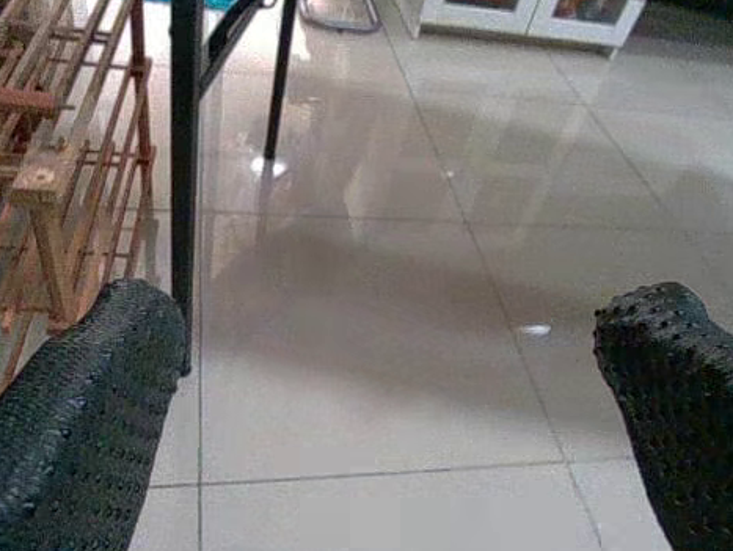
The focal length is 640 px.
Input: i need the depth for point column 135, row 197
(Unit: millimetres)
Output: Close to 1087 mm.
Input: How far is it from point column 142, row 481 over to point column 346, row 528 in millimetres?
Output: I get 755 mm.
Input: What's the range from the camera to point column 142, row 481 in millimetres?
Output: Approximately 80 mm.
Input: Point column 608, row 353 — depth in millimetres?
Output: Estimated at 98 mm.
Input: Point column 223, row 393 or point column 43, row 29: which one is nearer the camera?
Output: The nearer one is point column 43, row 29.
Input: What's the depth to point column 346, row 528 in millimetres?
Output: Roughly 779 mm.
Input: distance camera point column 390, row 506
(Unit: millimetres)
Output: The depth is 807 mm.
